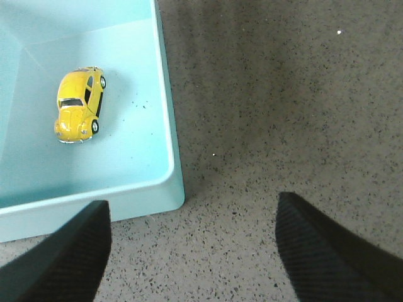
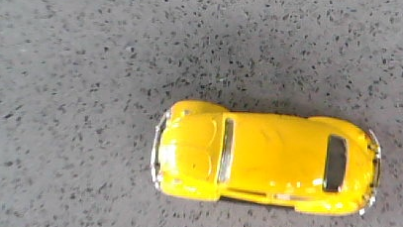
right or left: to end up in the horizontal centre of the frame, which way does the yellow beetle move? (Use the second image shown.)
left

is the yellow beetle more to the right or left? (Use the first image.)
left

